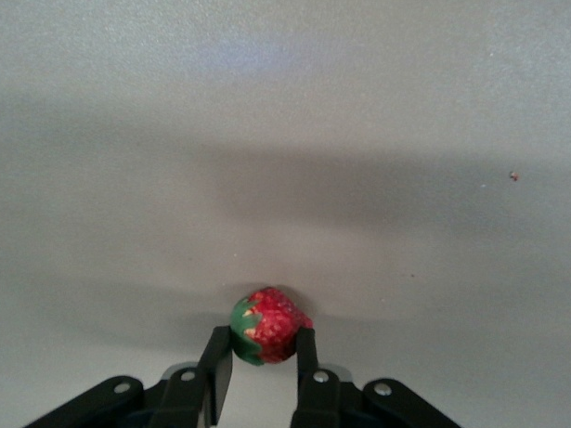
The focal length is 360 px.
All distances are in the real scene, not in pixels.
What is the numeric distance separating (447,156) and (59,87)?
0.529ft

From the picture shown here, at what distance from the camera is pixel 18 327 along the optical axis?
183mm

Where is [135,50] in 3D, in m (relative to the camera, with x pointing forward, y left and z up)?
(0.141, 0.059, 0.064)

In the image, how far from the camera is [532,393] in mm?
185

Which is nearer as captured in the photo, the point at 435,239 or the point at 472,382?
the point at 435,239

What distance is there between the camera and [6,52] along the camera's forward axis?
0.469 feet

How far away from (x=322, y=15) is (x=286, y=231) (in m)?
0.088

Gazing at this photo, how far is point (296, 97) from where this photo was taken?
0.144 metres

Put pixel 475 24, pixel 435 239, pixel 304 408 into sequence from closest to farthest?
pixel 304 408 → pixel 475 24 → pixel 435 239

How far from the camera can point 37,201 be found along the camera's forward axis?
0.161 metres

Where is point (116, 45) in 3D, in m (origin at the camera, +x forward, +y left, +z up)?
(0.141, 0.066, 0.066)

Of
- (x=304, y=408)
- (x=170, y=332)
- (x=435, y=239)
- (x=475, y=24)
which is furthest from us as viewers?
(x=170, y=332)

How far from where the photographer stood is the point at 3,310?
180mm

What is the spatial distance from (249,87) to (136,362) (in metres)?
0.150

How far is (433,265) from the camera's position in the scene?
6.47 inches

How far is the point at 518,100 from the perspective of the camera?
0.141 m

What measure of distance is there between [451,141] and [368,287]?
74 millimetres

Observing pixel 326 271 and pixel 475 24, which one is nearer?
pixel 475 24

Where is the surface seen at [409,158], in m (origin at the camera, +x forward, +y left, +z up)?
(0.150, -0.052, 0.023)

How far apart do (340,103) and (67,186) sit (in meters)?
0.123

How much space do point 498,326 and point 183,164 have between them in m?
0.168

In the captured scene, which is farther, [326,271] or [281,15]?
[326,271]

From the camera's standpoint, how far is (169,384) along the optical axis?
0.113 meters
